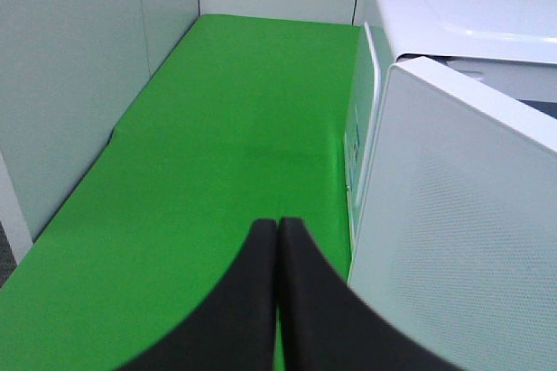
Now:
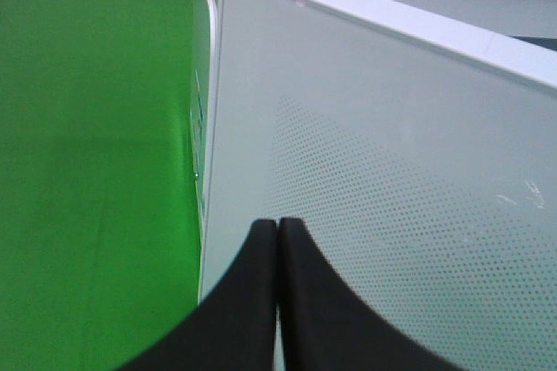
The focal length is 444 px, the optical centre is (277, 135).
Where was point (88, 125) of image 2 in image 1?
[268, 136]
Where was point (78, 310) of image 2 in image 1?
hidden
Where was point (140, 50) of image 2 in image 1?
[307, 75]
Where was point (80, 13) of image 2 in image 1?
[262, 41]
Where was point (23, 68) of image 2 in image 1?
[221, 86]
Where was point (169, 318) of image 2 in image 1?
hidden
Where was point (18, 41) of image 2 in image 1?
[218, 64]
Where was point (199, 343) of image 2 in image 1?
on the gripper
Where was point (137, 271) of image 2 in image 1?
hidden
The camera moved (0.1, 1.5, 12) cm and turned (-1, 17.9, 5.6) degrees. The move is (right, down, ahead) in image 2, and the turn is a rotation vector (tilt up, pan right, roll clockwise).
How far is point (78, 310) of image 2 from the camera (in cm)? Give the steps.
In image 1: hidden, so can't triangulate
Depth by eye ~ 33.8 cm
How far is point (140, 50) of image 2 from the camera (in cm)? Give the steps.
In image 1: (307, 75)
Lens distortion: small
Corrected for the turn = (307, 75) rotated by (1, -17.9, -5.6) degrees = (159, 69)
Shift in x = 159 - 140 = 19 px
Pixels from centre = 159 - 277 = -118 px
Depth = (focal length * move right - pixels from centre * move ahead) / shift = (444 * 0.1 - (-118) * 12) / 19 = (44.4 - (-1416)) / 19 = 1460.4 / 19 = 76.9 cm
